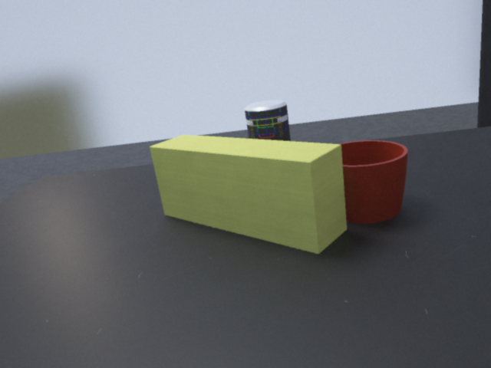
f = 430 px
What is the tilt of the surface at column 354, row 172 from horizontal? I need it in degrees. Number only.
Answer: 88
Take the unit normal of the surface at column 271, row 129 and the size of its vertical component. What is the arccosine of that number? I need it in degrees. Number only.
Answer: 90
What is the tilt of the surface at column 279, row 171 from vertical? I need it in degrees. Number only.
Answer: 0
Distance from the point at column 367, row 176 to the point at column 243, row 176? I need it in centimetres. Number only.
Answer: 13.7
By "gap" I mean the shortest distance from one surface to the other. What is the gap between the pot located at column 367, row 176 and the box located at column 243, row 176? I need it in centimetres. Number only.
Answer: 1.0
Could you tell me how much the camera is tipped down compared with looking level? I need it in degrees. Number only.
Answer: 19
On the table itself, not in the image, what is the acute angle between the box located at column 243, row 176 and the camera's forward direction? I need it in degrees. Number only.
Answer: 47
